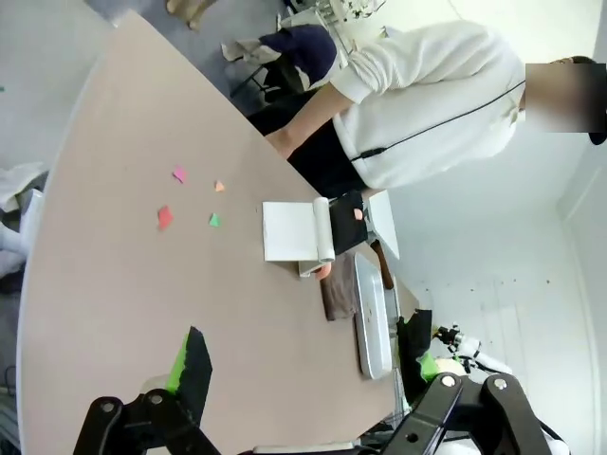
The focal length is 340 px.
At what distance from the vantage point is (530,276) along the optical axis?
340.5 cm

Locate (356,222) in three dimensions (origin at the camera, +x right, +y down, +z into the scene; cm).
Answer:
(7.1, -3.4, 53.1)

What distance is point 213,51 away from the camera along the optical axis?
2.112 metres

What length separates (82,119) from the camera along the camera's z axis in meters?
0.261

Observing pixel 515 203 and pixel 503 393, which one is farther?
pixel 515 203

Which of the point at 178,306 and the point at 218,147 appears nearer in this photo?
the point at 178,306

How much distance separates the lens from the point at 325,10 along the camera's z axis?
8.636ft

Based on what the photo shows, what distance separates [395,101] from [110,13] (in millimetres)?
1432

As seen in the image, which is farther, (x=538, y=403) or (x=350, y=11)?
(x=538, y=403)

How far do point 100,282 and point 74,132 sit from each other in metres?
0.142

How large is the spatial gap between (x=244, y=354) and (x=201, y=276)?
121mm

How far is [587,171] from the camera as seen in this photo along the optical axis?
2431 millimetres

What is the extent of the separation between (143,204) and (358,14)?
115.96 inches

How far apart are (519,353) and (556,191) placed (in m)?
1.819

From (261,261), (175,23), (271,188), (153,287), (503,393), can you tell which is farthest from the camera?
(175,23)

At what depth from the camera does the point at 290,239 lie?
1.799ft

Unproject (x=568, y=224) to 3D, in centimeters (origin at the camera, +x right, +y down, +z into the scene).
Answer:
(296.1, -23.0, 315.6)

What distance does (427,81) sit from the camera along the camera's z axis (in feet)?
2.429

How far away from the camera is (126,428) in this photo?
0.282 feet

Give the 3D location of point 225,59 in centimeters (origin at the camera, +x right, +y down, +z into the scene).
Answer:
(-63.3, -137.0, 223.2)

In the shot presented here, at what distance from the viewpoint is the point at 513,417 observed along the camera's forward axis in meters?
0.075

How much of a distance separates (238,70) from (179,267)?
8.119 feet

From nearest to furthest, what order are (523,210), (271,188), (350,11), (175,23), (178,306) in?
(178,306) < (271,188) < (175,23) < (350,11) < (523,210)
